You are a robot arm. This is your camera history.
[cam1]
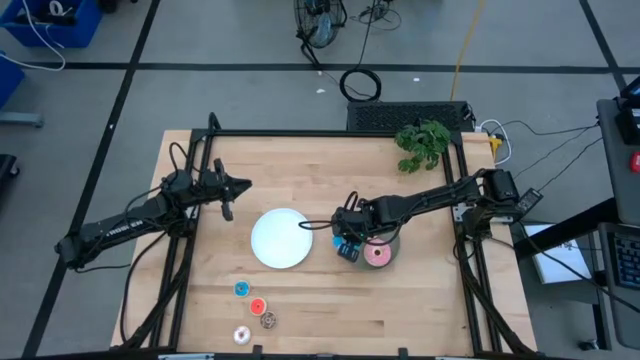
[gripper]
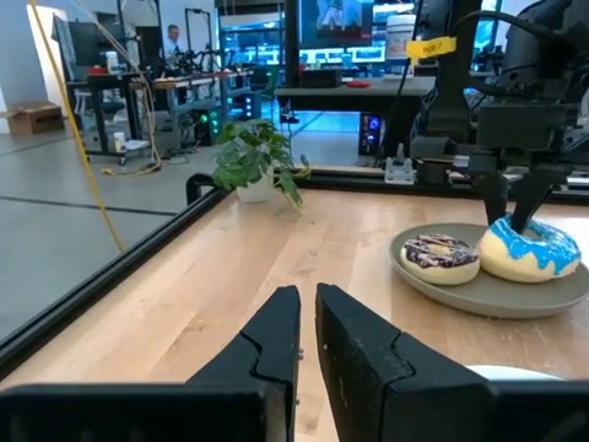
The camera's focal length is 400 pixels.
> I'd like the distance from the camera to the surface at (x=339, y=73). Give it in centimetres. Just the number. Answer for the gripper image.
118
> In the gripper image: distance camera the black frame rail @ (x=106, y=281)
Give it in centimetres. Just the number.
42
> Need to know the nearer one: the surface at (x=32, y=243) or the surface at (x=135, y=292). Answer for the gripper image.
surface at (x=135, y=292)
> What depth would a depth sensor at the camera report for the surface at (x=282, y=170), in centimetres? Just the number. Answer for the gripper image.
65
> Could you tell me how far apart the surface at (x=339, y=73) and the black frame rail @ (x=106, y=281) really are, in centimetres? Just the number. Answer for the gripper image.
97
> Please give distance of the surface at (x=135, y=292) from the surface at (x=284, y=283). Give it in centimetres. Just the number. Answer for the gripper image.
16
